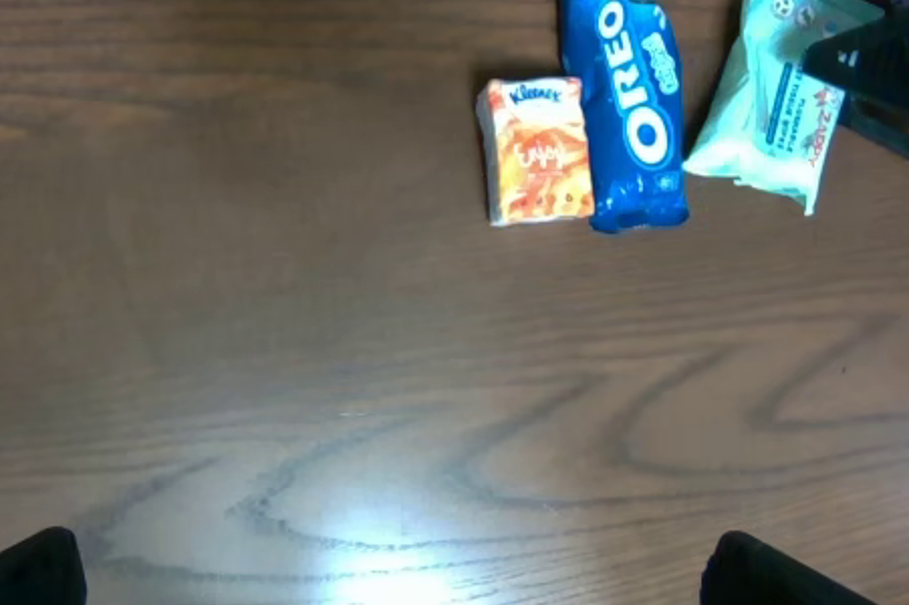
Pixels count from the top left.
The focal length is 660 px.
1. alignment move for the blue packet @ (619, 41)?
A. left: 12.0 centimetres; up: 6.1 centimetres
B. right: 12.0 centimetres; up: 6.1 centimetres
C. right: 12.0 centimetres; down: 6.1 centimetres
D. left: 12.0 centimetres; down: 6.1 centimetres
B.
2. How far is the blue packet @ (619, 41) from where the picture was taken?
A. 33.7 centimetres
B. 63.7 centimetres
A.
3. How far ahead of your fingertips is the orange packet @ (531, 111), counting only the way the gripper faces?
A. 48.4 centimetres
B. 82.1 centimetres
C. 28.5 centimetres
C.
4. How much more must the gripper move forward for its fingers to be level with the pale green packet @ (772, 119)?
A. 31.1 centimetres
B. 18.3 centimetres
A.
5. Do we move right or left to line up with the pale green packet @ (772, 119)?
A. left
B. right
B.
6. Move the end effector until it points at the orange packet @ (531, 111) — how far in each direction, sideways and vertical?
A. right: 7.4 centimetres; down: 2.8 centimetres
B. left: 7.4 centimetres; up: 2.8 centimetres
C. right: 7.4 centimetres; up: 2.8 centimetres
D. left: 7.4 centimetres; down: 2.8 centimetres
C.
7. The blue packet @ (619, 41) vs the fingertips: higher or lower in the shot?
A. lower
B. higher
B.
